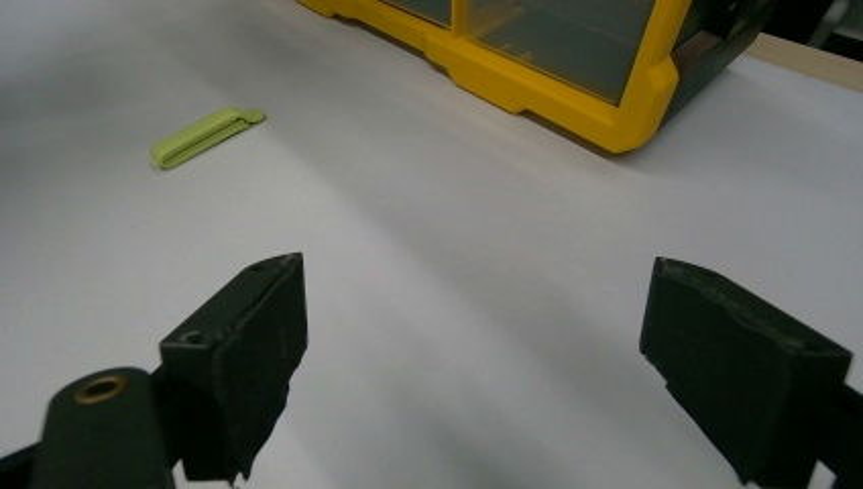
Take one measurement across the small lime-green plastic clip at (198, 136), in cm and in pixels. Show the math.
Physical size ≈ 6.1 cm
Edges: (154, 160), (249, 110)
Size in pixels = √((249 - 154)² + (160 - 110)²) = 107 px
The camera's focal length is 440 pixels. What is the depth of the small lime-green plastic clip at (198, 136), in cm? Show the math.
Distance from the camera = focal length × physical size / size in pixels = 440 × 6.1 / 107 = 25.1 cm
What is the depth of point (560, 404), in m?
0.159
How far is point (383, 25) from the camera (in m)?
0.315
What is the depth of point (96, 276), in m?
0.203
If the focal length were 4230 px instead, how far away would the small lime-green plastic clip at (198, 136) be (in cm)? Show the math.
Distance from the camera = focal length × physical size / size in pixels = 4230 × 6.1 / 107 = 241.1 cm
